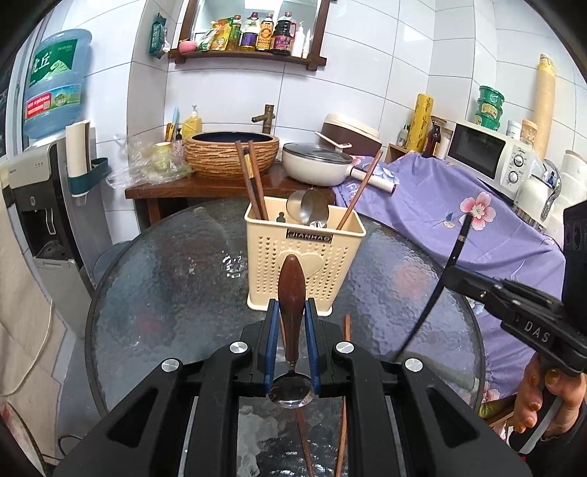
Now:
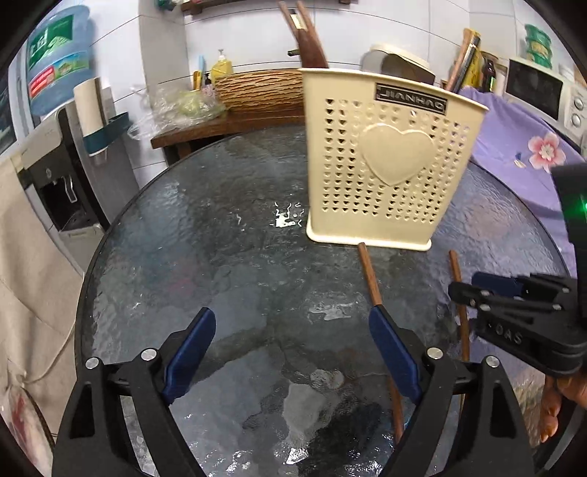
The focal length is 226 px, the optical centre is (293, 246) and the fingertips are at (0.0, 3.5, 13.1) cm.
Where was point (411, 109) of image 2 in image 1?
[308, 241]
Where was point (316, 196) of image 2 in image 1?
[252, 284]
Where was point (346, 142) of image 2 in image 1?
[269, 258]
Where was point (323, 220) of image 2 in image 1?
[257, 297]
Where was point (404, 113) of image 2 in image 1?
[303, 244]
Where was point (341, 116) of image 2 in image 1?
[266, 245]
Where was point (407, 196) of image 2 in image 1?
[308, 285]
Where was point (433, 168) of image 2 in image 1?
[324, 271]
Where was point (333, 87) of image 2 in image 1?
[262, 231]
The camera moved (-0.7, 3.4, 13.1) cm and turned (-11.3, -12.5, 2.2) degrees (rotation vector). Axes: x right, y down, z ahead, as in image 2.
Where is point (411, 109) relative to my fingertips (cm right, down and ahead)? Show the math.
In image 1: (308, 241)
Lens distortion: too large to triangulate
Depth ≈ 11.4 cm
Right of the camera ≈ 7.9 cm
Down from the camera ≈ -9.1 cm
From the fingertips = (right, down, depth) - fingertips = (7.9, -9.1, 11.4) - (0.0, 3.5, 13.1) = (7.9, -12.6, -1.7) cm
Between the fingers? no
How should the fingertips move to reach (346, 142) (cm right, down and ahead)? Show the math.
In image 1: (269, 258)
Lens distortion: too large to triangulate
Depth ≈ 14.3 cm
Right of the camera ≈ 3.8 cm
Down from the camera ≈ -7.3 cm
From the fingertips = (right, down, depth) - fingertips = (3.8, -7.3, 14.3) - (0.0, 3.5, 13.1) = (3.8, -10.8, 1.2) cm
Between the fingers? no
